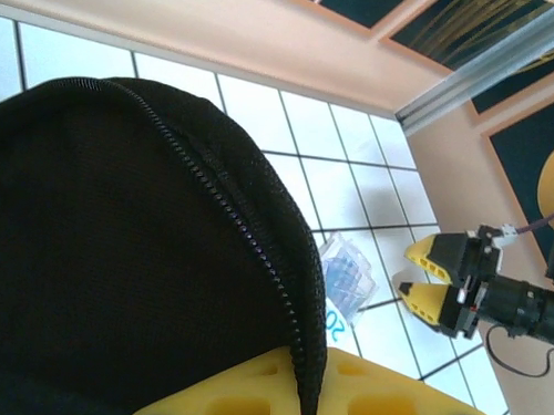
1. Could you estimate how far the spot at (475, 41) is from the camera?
0.666 meters.
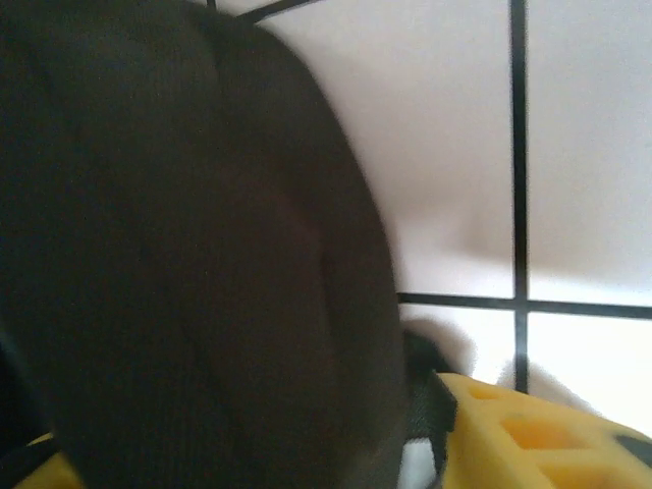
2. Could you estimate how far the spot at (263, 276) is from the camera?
0.107 meters.
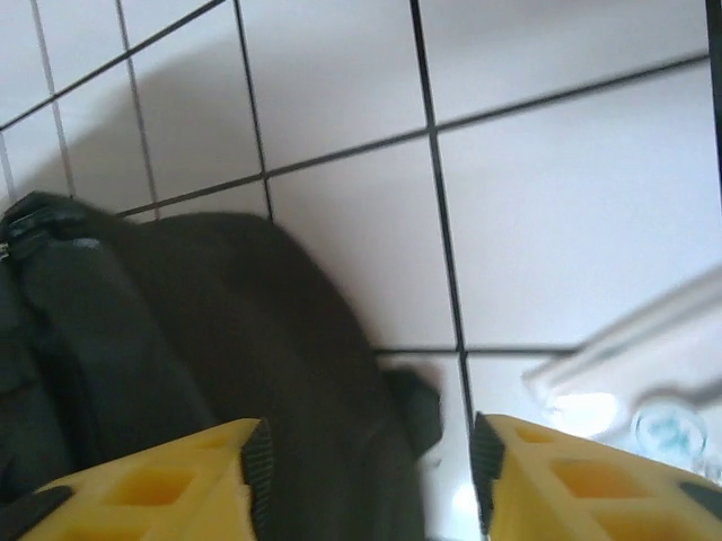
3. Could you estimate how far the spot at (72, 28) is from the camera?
0.317 meters.
